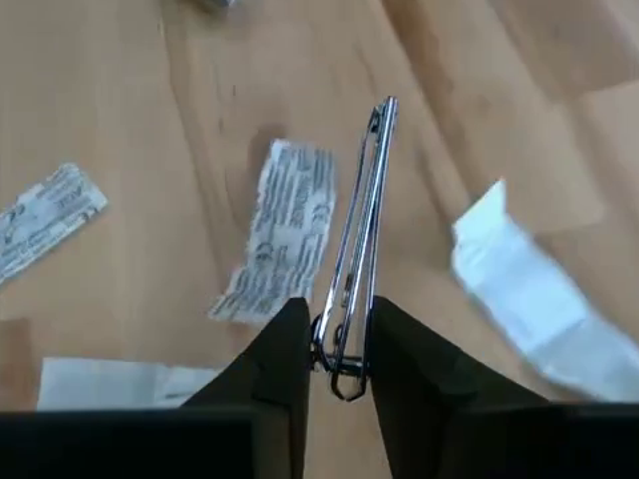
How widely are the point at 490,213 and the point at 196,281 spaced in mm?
104

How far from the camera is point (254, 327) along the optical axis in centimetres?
14.5

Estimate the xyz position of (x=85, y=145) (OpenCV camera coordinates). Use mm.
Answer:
(-96, -39, 173)

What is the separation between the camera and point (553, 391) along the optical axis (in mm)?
134

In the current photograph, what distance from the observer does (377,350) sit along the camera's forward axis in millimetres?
88

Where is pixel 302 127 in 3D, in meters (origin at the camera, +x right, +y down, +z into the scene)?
(-0.007, -0.045, 0.172)

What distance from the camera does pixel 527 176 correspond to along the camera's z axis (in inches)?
6.31

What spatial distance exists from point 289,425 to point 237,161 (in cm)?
12.6

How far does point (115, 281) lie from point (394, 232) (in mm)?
102

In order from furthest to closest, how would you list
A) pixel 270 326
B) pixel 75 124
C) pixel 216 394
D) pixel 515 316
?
pixel 75 124
pixel 515 316
pixel 270 326
pixel 216 394

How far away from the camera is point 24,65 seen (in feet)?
0.623

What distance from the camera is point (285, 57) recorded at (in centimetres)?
18.4

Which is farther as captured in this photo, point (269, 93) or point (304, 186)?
point (269, 93)

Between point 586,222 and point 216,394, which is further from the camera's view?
point 586,222

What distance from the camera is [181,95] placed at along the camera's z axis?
0.180 m

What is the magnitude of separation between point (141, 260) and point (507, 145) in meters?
0.142

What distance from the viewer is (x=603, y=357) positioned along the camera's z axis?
0.134 metres
